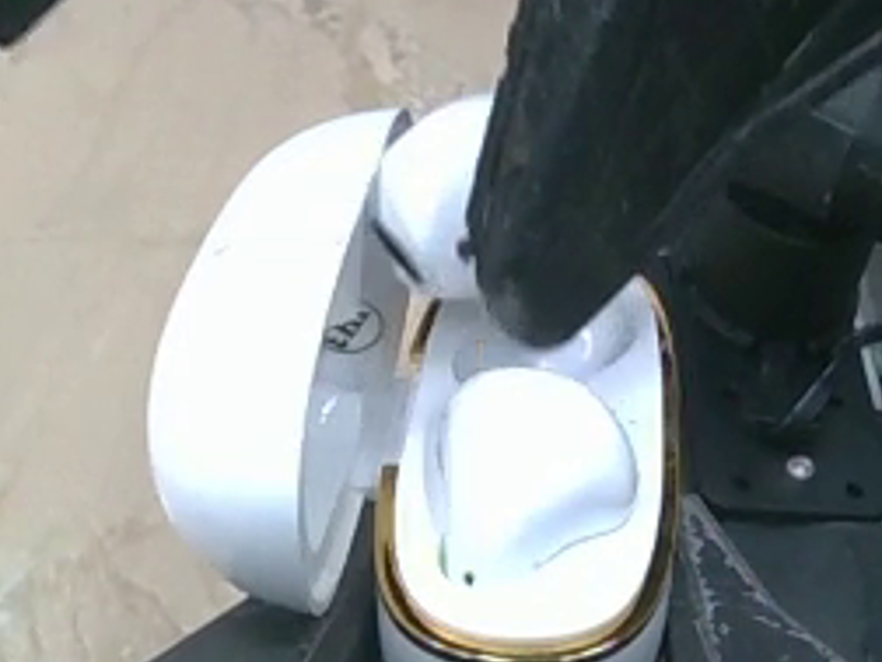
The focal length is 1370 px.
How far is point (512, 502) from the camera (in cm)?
9.8
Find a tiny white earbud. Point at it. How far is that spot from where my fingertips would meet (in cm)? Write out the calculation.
Where the fingertips would meet: at (534, 520), depth ≈ 14.8 cm
Tiny white earbud: at (530, 457), depth ≈ 9.9 cm
Ahead = object depth - fingertip depth = 9.9 - 14.8 = -4.9 cm
Right of the fingertips ≈ 0.2 cm
Down from the fingertips ≈ -1.3 cm
Straight-line distance = √(ahead² + right² + down²) = √((-4.9)² + 0.2² + (-1.3)²) = 5.1 cm
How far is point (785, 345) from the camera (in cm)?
49.9
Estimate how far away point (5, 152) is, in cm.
53.3
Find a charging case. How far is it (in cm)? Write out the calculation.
Location: (295, 408)
Edge pixels: (180, 294), (662, 632)
Apparent size = √((662 - 180)² + (632 - 294)²) = 589 px
True size ≈ 4.2 cm
Distance from the camera = focal length · true size / apparent size = 1370 · 4.2 / 589 = 9.8 cm
